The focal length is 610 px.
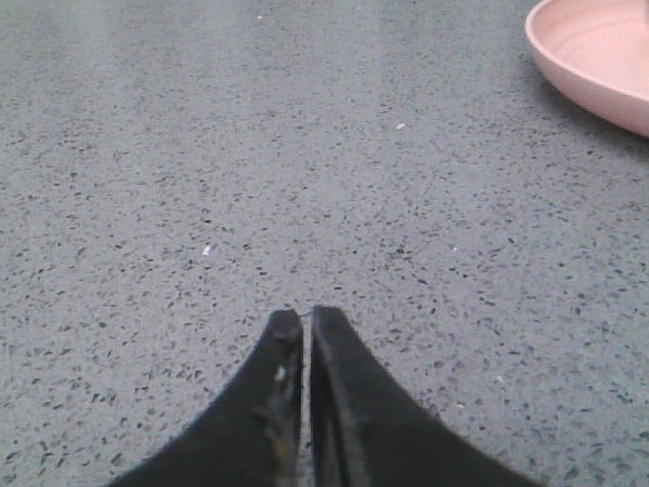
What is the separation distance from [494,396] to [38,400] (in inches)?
4.87

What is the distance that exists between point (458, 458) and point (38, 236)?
206mm

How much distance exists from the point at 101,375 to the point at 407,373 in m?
0.09

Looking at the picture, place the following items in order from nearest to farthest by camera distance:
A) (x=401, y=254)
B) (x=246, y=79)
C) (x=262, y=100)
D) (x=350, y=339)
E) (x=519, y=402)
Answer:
(x=350, y=339)
(x=519, y=402)
(x=401, y=254)
(x=262, y=100)
(x=246, y=79)

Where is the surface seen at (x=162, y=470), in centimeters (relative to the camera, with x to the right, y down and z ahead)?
(-1.6, 2.2, 6.2)

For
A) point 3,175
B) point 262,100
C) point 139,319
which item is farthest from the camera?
point 262,100

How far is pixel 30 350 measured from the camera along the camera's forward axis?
0.609 feet

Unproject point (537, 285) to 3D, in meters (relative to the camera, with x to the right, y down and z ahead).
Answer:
(0.067, 0.013, 0.200)

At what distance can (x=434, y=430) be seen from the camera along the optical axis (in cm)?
7.8

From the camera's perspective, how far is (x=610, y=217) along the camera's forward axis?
0.23 m

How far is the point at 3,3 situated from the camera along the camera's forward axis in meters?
0.51

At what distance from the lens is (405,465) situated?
0.220 ft

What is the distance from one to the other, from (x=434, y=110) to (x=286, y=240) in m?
0.12

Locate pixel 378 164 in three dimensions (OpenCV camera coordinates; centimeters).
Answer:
(2.3, -3.4, 26.4)

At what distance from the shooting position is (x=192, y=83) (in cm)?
34.7

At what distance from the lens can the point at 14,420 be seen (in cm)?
16.6

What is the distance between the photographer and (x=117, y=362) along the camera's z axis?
18.0 cm

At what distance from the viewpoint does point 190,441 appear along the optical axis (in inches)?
2.74

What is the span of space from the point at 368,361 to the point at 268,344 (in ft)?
0.05

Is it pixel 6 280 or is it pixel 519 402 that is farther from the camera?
pixel 6 280

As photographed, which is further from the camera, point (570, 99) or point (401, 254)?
point (570, 99)

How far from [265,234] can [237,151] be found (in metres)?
0.07

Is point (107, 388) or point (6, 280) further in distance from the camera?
point (6, 280)
